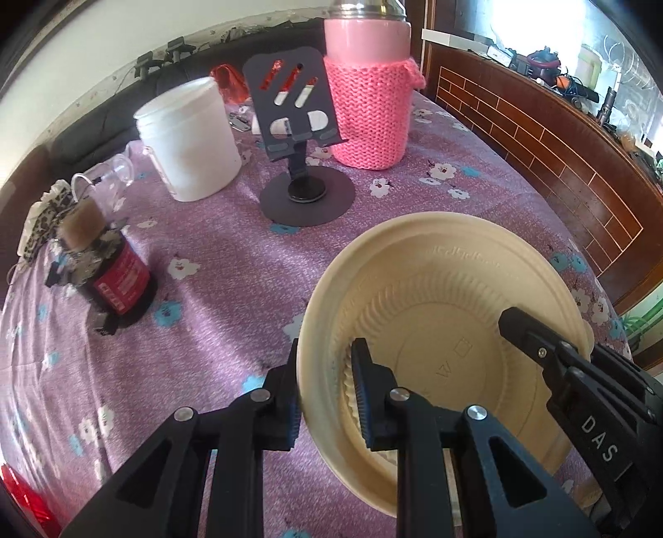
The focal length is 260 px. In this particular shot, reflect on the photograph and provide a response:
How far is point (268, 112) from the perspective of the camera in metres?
0.144

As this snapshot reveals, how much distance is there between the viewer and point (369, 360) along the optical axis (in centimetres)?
9.9

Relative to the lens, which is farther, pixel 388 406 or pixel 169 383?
pixel 169 383

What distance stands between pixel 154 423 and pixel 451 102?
1.238m

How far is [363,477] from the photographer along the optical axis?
0.228 feet

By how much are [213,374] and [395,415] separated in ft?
0.371

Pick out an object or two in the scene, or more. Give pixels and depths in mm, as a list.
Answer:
- cream ribbed plastic plate (448,290): 140 mm
- purple floral tablecloth (207,323): 150 mm

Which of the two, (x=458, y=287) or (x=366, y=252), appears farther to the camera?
(x=458, y=287)

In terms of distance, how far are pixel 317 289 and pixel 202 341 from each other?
3.72 inches

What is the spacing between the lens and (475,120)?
698 millimetres

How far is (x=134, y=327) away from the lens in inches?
5.88

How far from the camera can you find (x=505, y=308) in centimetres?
12.6

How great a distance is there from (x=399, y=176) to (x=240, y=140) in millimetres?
204

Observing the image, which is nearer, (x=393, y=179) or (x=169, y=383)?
(x=169, y=383)

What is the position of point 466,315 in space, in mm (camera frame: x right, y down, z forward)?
(84, 22, 139)

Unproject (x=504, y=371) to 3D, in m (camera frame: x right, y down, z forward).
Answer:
(0.106, 0.056, 0.120)

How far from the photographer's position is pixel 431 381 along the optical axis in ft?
0.422

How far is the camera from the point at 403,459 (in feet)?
0.174
